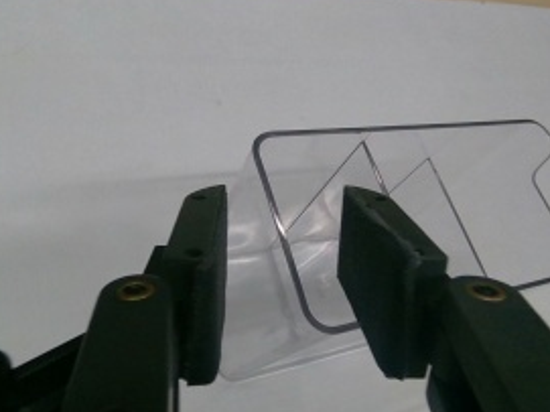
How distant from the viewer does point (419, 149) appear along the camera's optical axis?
0.559 feet

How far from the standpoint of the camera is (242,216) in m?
0.147

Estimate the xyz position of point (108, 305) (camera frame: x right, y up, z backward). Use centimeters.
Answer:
(-2.6, -1.6, -6.8)

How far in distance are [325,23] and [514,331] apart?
0.306m

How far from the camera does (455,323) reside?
72 millimetres

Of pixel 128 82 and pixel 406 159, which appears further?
pixel 128 82

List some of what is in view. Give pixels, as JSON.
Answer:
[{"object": "box", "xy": [453, 199]}]

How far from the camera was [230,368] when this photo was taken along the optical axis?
195mm

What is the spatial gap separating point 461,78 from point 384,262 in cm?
31.4

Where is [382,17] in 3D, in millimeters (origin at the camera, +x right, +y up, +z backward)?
(85, 150, -358)

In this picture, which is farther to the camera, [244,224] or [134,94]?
[134,94]

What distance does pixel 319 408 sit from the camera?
0.201 metres

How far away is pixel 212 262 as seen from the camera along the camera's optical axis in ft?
0.258

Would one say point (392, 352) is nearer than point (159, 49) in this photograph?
Yes

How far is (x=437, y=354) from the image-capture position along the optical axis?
0.079 meters

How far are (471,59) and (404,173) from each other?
0.242 m

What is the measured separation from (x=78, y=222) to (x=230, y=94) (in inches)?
4.73

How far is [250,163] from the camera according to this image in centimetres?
13.1
